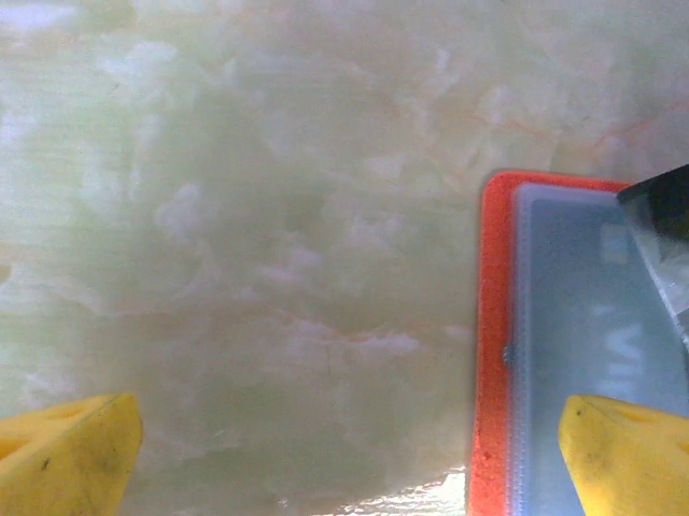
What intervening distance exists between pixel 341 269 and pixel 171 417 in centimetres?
5.7

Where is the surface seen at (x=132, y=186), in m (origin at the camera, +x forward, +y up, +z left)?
(0.106, 0.018, 0.053)

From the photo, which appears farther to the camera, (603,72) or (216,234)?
(603,72)

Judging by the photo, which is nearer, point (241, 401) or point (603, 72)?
point (241, 401)

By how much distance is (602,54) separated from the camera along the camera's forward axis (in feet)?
0.427

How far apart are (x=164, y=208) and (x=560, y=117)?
0.382ft

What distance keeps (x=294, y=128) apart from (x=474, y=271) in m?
0.063

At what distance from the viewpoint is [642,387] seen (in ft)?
0.381

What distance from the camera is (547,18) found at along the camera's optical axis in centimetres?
12.8

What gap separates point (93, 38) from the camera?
10.7cm

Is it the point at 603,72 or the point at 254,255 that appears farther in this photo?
the point at 603,72

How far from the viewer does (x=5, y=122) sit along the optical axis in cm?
10.2

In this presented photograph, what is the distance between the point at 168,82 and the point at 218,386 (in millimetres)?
79

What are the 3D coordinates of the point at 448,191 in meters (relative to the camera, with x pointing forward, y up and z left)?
(0.119, 0.019, -0.029)

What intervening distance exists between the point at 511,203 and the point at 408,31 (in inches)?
2.26

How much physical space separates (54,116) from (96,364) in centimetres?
6.2

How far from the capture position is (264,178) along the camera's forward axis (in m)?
0.111

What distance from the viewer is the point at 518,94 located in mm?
125

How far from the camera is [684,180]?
10.5 cm

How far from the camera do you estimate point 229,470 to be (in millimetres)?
106

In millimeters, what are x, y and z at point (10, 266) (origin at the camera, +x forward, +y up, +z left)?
(100, -2, 80)
